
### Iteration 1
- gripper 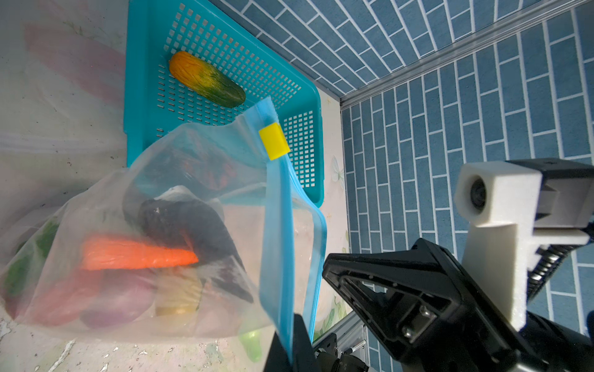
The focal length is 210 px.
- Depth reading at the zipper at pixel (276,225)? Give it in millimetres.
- Close to 90 millimeters.
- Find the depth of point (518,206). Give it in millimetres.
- Roughly 96 millimeters.
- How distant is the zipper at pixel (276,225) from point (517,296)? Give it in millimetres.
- Just about 125 millimeters.

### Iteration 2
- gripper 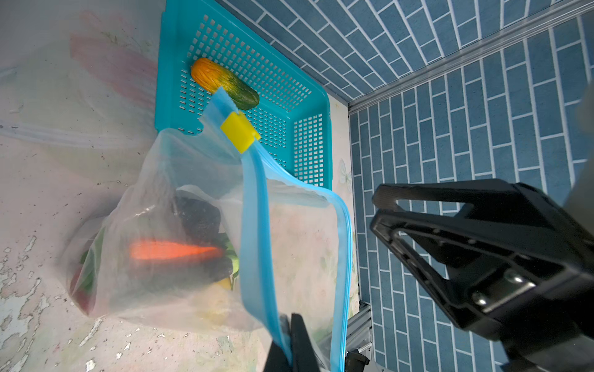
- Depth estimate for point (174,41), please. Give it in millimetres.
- The camera is 277 millimeters from point (174,41).
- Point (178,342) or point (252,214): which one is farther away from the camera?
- point (178,342)
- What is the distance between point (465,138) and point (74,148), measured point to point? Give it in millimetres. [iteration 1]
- ~836 millimeters
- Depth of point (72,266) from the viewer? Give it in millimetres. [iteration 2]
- Roughly 258 millimeters from the viewpoint.

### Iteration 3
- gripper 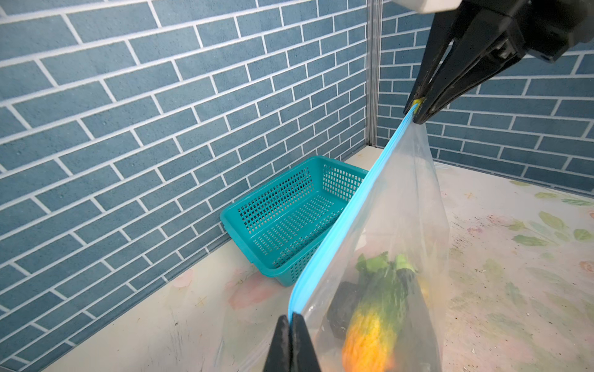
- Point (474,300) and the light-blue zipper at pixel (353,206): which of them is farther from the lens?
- Point (474,300), I'd say.

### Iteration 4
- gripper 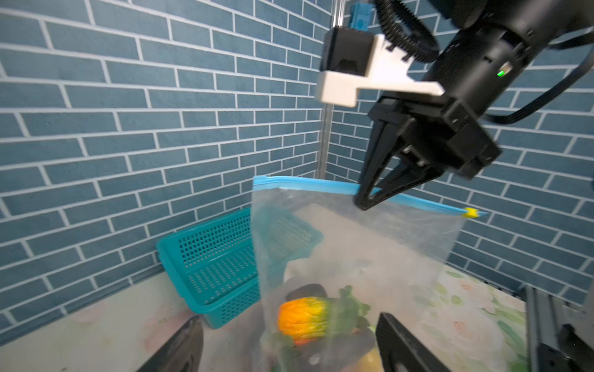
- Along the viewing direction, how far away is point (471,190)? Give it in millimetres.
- About 614 millimeters from the camera.
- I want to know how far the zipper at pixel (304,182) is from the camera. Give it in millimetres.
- Roughly 182 millimeters from the viewpoint.
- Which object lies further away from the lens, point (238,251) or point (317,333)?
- Point (238,251) sits farther back.
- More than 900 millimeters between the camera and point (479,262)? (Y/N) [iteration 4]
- N
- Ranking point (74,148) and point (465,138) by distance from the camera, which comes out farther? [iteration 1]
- point (465,138)
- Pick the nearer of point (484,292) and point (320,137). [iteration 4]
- Point (484,292) is nearer the lens.
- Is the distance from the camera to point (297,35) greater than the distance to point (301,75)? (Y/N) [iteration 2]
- Y
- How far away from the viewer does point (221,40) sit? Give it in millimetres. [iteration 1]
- Its depth is about 324 millimeters.
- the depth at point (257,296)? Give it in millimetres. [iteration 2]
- It's roughly 88 millimeters from the lens.
